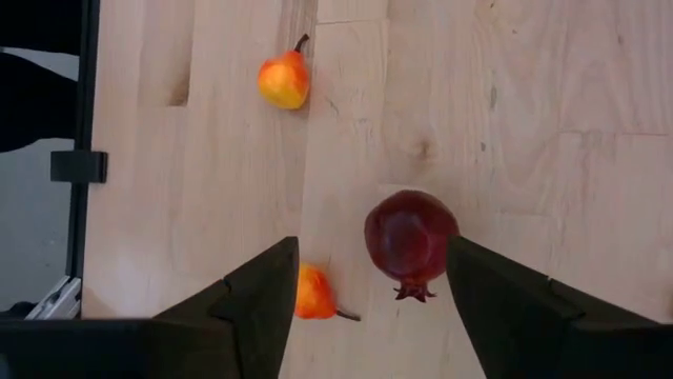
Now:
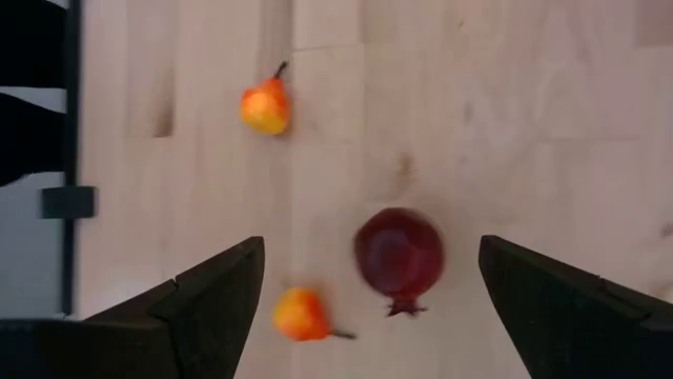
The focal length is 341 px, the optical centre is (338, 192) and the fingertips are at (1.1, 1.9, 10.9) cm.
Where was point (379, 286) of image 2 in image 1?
[388, 269]
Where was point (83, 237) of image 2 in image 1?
[92, 202]
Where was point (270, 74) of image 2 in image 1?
[291, 46]
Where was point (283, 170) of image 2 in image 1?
[298, 145]
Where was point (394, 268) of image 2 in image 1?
[406, 252]
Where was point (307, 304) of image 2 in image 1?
[314, 282]
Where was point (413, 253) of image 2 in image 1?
[426, 237]
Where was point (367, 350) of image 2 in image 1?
[372, 333]
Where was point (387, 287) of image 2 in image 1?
[397, 271]
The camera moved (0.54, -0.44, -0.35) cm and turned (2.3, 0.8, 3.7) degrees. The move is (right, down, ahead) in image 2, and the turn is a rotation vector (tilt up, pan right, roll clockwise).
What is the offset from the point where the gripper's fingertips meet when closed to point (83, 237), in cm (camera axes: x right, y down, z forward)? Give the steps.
In image 1: (92, 202)
Lens distortion: small
With the camera's turn undone = (92, 202) rotated by (-2.3, -0.8, -3.7) degrees = (86, 232)
Shift in y = 232 - 237 = -5 px, too small to triangulate
Depth ≈ 26.7 cm
Right of the camera ≈ -20.2 cm
Down from the camera ≈ 3.6 cm
Offset = (right, down, depth) - fingertips = (-20.2, 3.6, 26.7) - (1.1, 1.9, 10.9) = (-21.3, 1.7, 15.8) cm
Is that point where the fingertips would close? no
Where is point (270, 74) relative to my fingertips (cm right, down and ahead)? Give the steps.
In image 1: (291, 46)
Lens distortion: small
With the camera's turn undone = (291, 46) rotated by (-2.3, -0.8, -3.7) degrees = (278, 65)
Shift in y = 65 - 74 = -9 px, too small to triangulate
Depth ≈ 22.6 cm
Right of the camera = (x - centre x) * depth / focal length = (270 - 338) * 22.6 / 341 = -4.5 cm
Down from the camera = (y - centre y) * depth / focal length = (74 - 192) * 22.6 / 341 = -7.8 cm
Offset = (right, down, depth) - fingertips = (-4.5, -7.8, 22.6) - (1.1, 1.9, 10.9) = (-5.6, -9.7, 11.7) cm
Is that point where the fingertips would close? no
